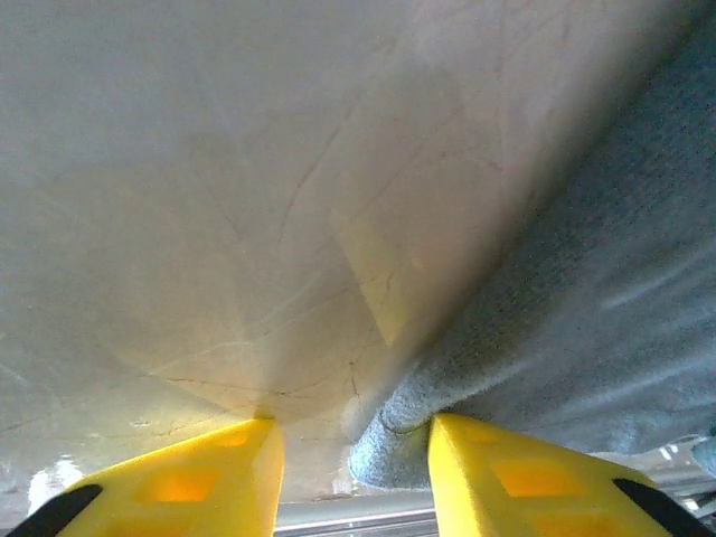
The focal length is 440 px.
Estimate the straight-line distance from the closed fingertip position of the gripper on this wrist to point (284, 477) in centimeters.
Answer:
3.3

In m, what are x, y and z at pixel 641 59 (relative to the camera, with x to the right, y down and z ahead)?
(0.029, -0.021, 0.043)

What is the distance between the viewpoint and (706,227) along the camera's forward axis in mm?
61

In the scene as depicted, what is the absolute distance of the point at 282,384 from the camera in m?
0.078

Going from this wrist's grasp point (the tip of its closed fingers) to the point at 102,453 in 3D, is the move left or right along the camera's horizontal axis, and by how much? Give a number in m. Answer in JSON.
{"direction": "left", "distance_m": 0.050}

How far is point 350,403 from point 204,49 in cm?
7.2

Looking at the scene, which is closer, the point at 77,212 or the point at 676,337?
the point at 77,212

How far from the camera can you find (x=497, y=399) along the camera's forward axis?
89 millimetres

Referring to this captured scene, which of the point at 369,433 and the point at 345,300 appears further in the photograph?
the point at 369,433

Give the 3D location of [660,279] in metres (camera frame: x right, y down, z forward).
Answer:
(0.049, 0.001, 0.068)

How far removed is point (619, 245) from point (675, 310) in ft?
0.101

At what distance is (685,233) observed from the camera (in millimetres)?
61

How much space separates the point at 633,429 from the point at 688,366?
33 mm

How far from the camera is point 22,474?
3.39 inches

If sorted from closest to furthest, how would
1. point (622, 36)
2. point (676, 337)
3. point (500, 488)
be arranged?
point (622, 36) → point (500, 488) → point (676, 337)

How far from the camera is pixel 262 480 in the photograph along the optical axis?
7.1 centimetres

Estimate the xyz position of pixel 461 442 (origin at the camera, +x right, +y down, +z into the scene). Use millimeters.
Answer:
(19, 30, 75)

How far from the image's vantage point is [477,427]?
0.081 meters

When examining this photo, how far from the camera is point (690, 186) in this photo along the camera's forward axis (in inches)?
2.16

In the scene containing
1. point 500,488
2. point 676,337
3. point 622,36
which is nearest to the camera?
point 622,36

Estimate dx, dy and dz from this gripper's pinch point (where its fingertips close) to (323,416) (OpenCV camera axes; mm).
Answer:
(-7, -4, -1)

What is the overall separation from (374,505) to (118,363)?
0.122 metres

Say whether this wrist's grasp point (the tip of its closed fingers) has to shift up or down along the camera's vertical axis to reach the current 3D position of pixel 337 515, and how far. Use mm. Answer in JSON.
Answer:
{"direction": "down", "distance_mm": 52}

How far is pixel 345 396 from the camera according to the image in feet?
0.285

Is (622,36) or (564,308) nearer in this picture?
(622,36)

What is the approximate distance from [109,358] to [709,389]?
0.136m
